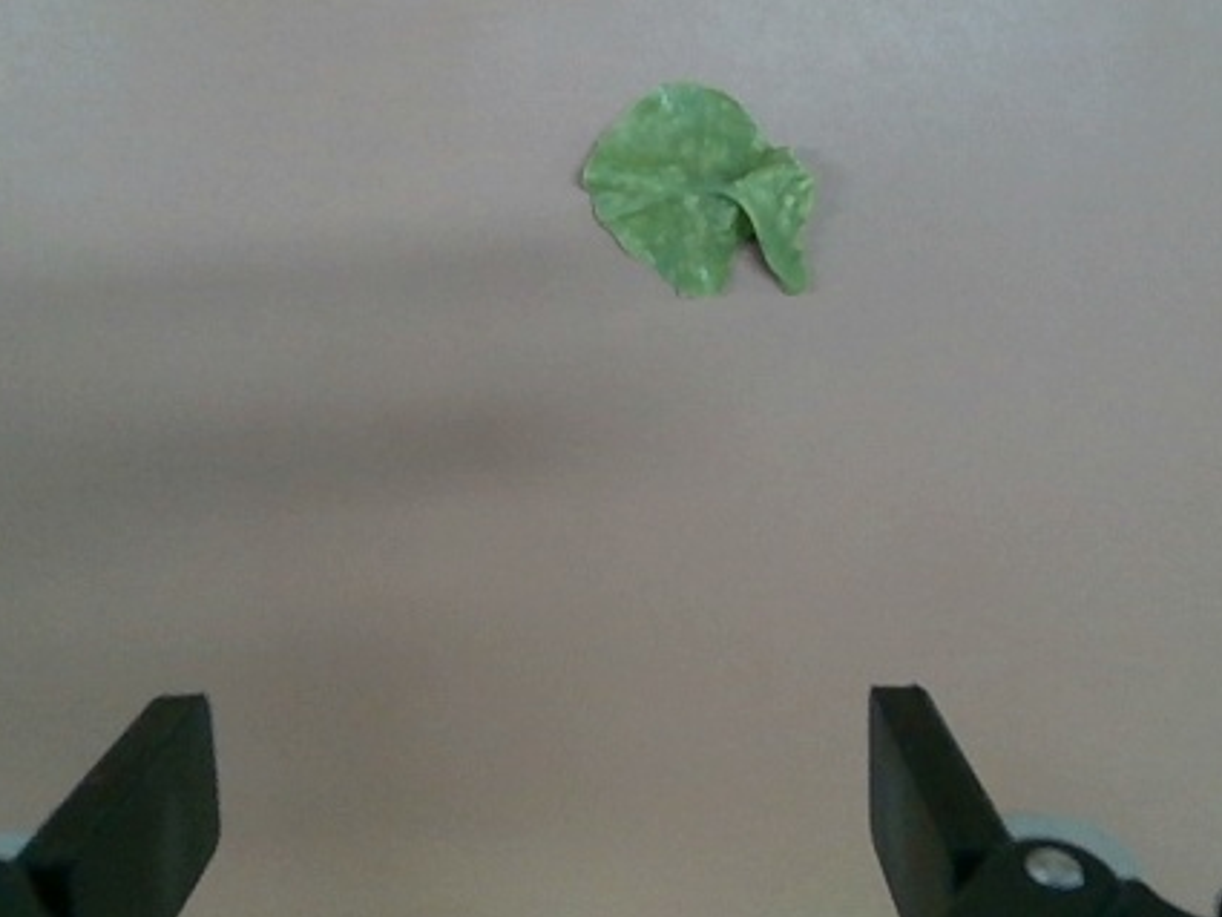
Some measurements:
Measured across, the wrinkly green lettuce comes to 9 cm.
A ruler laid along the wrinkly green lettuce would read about 13 cm.
